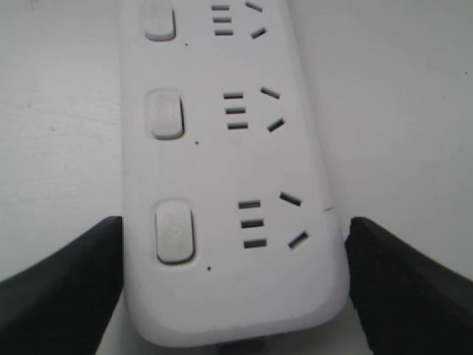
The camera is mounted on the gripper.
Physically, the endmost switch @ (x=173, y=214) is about 1.9 centimeters in length.
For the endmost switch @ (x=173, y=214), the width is 1.1 centimeters.
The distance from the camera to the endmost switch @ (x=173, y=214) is 11.4 centimeters.
